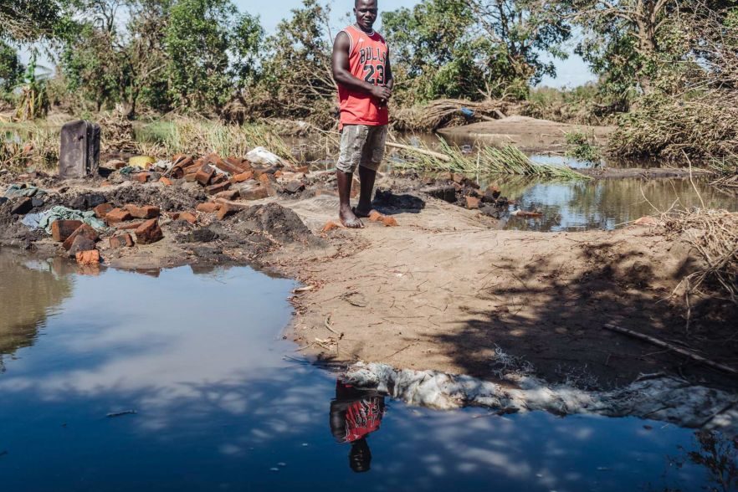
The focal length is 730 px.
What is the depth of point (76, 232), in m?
6.594
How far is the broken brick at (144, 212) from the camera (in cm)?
721.9
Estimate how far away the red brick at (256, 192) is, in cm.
867.2
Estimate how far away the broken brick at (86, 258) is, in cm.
617.6
